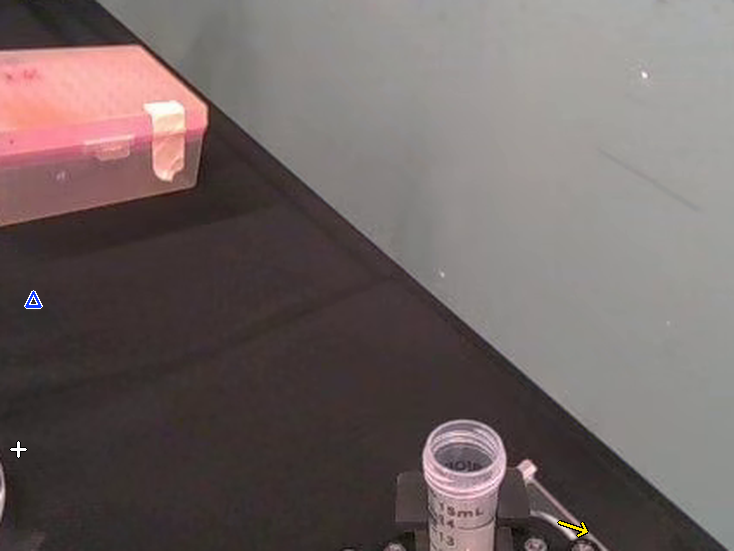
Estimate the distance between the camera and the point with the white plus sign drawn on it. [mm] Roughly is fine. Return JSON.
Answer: {"answer_mm": 267}
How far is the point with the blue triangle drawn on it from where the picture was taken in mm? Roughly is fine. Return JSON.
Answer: {"answer_mm": 326}
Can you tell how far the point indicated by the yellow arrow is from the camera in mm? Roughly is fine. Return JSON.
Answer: {"answer_mm": 286}
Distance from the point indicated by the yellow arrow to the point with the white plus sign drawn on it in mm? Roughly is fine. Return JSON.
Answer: {"answer_mm": 229}
